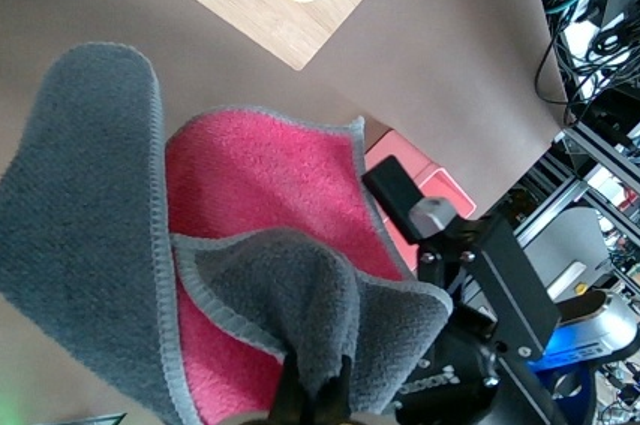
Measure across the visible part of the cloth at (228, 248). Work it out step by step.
True span: about 13.4 cm
Opposite edges: (36, 99), (401, 382)
Span in the image = sqrt((401 - 36)^2 + (382 - 99)^2) = 462 px
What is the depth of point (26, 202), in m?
0.153
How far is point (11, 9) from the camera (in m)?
0.409
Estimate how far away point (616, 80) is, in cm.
132.9
